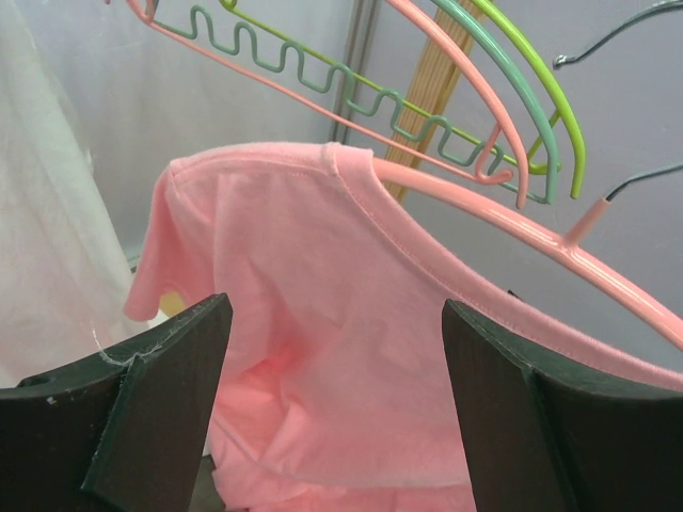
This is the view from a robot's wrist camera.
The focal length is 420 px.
I'm trying to figure out how much farther back the surface at (79, 107) is than the surface at (52, 304). Any idea? A rough figure will do. Don't use digits. twenty-one centimetres
The surface at (132, 225) is how far from the camera? A rough figure will do. Don't use digits. sixty-five centimetres
When you look at this picture and think about how far things are from the camera, which would you say is nearer, the surface at (72, 67) or the surface at (269, 304)? the surface at (269, 304)
Estimate the distance that separates the surface at (72, 67) and the surface at (79, 107). A rough figure will do. Don't use digits. five centimetres
Tell me the distance from the camera to the surface at (391, 385). A rough figure will do. Don't use digits. twenty-five centimetres
How far does the surface at (210, 479) lie from the point of view of this shot? A rough figure will do. Don't use digits. forty-seven centimetres
Could you tell me how far apart the surface at (210, 479) and the surface at (269, 304) really are? A rough figure will do. Don't use digits. thirty-two centimetres
